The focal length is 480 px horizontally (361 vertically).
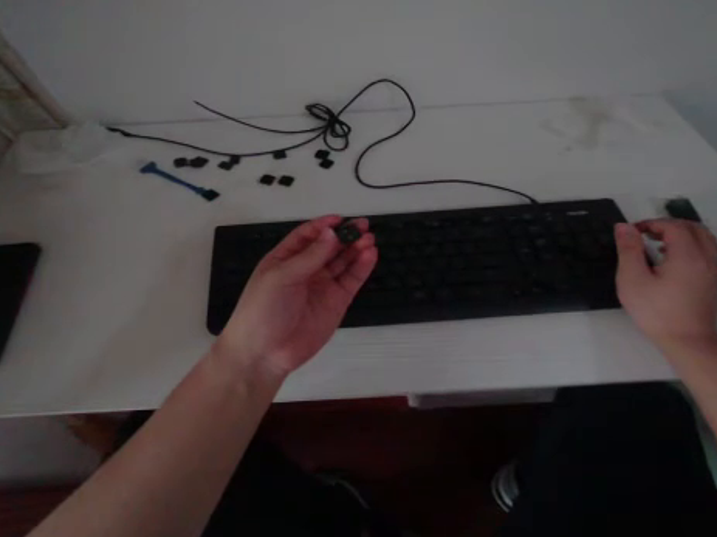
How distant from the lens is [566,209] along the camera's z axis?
503mm

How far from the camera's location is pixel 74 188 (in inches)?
21.28

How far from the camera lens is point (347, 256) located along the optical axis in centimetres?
37.5

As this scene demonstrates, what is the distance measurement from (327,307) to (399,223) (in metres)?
0.18

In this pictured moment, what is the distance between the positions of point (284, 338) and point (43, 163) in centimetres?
45.3

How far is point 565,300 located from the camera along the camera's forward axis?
1.537 feet

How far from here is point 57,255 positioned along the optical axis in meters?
0.50

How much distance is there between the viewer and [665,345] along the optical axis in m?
0.42

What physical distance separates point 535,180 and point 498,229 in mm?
114

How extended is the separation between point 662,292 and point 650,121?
1.064 ft

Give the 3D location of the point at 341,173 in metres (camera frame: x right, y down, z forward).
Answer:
(-0.019, -0.150, 0.551)

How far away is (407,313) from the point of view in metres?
0.46

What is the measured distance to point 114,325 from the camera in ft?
1.51

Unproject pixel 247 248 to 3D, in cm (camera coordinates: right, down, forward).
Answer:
(-11.0, -3.0, 48.6)

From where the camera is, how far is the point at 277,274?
0.34m

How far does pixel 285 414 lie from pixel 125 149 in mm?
707

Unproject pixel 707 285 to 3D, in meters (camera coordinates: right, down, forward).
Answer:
(0.272, 0.011, 0.407)
